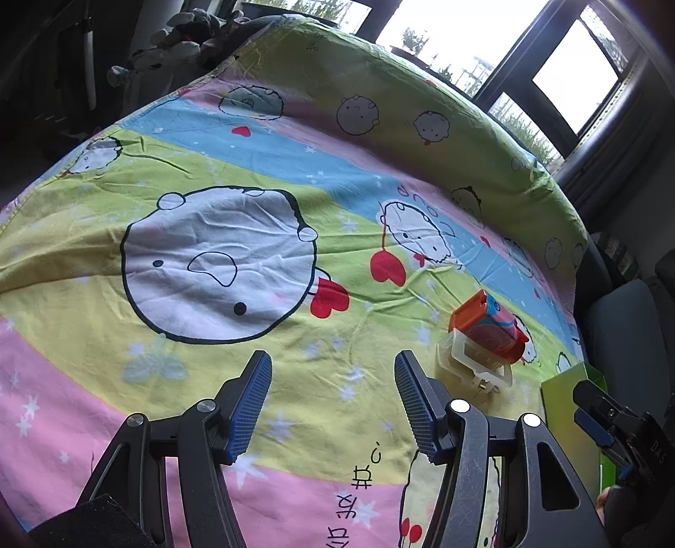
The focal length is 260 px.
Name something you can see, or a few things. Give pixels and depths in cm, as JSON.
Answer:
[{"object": "carton", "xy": [489, 326], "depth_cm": 19.7}]

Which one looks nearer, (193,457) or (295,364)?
(193,457)

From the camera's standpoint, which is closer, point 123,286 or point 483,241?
point 123,286

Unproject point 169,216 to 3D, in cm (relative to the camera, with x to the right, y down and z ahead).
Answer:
(-12.1, -5.3, 15.8)

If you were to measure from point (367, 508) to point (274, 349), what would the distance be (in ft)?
0.38

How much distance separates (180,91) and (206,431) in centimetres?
43.8

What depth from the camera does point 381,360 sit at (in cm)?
18.5

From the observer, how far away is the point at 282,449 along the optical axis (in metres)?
0.12

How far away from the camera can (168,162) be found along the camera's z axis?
196mm

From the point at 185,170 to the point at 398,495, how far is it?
0.32 m

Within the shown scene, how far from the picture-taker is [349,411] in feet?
0.50

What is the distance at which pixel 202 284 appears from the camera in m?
0.16

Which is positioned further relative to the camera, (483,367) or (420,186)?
(420,186)

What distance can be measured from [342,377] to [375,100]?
1.490 feet

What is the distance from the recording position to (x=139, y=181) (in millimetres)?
170

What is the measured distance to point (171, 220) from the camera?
15.7cm

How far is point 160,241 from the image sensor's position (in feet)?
0.50

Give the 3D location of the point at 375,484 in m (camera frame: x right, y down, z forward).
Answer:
(0.025, 0.121, 0.125)
